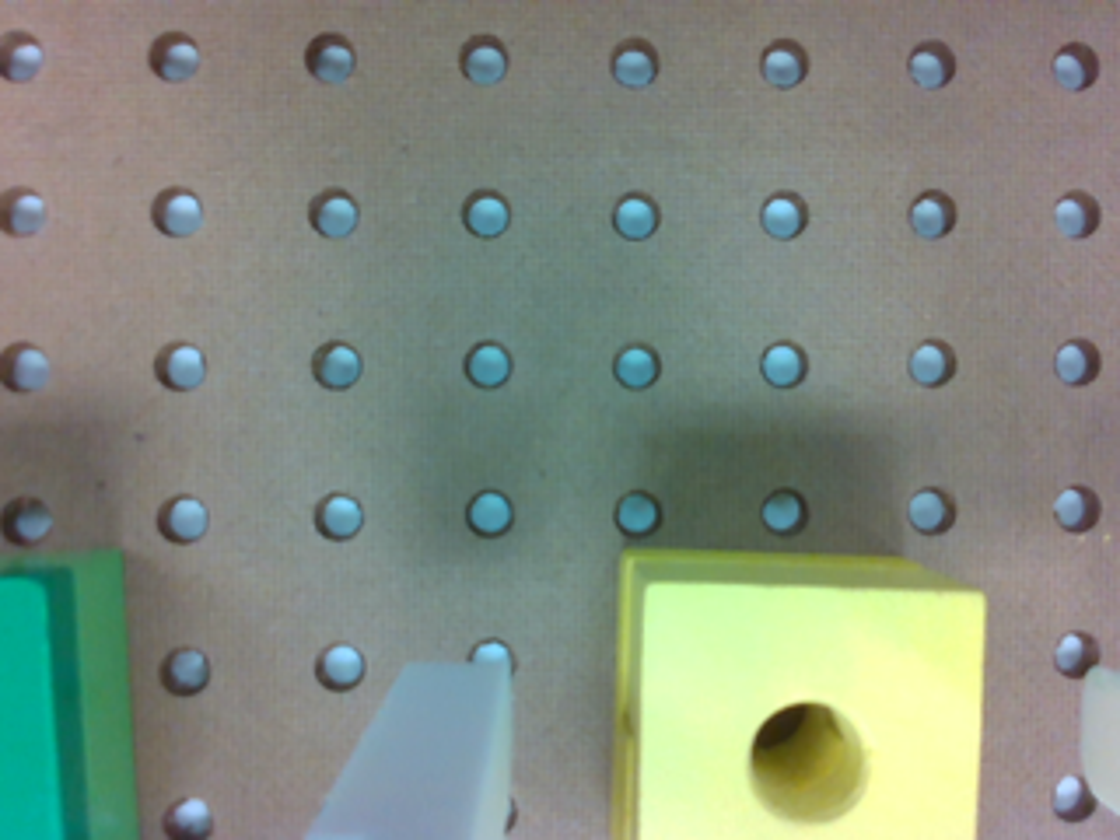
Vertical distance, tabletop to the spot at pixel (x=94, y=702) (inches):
0.6
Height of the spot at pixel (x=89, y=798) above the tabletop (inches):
0.8
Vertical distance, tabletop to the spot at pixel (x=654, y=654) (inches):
1.2
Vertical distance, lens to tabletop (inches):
7.1
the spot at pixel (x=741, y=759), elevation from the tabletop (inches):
1.2
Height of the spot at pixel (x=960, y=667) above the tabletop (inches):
1.2
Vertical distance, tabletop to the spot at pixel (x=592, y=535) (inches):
0.0
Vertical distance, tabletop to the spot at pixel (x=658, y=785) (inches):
1.2
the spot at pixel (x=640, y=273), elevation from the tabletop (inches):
0.0
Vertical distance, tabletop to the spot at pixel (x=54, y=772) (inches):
1.1
